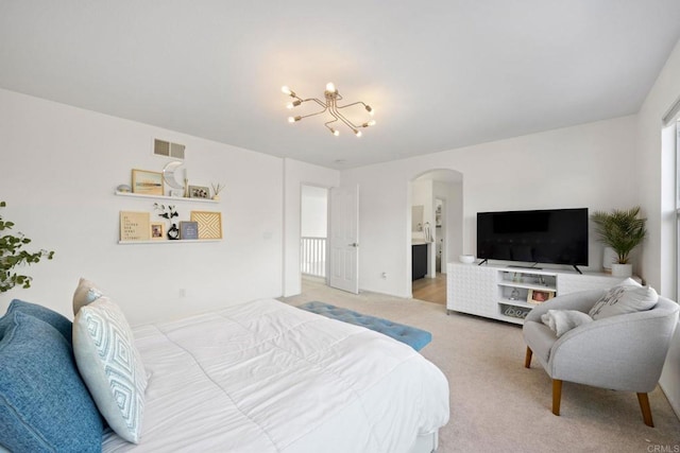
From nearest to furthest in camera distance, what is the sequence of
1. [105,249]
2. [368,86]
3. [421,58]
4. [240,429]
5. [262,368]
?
1. [240,429]
2. [262,368]
3. [421,58]
4. [368,86]
5. [105,249]

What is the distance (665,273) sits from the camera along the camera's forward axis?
2.12 m

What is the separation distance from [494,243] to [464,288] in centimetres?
71

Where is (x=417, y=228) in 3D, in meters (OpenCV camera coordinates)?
(1.89, 0.05, 6.80)

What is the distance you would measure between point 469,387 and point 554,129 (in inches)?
124

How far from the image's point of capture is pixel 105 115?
2.97m

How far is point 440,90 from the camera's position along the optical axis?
7.95ft

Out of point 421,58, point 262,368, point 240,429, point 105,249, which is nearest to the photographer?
point 240,429

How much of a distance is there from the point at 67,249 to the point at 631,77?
5.28 meters

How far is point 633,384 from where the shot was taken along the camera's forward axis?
166 centimetres

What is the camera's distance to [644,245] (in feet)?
8.71

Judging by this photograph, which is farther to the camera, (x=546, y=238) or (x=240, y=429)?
(x=546, y=238)

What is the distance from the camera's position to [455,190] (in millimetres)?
7168

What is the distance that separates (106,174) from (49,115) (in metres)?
0.67

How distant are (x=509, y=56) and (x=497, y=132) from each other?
5.55 ft

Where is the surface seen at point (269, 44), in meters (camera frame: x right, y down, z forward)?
(-0.47, -1.21, 1.83)

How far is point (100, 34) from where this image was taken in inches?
69.5

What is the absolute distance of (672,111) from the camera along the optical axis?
2.02 m

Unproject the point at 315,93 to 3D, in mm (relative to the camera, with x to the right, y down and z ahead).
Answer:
(-221, -1175, 2455)

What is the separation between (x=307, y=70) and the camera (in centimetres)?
211

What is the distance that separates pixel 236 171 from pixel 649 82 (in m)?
4.48

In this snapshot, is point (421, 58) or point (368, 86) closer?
point (421, 58)

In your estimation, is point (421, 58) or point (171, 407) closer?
point (171, 407)
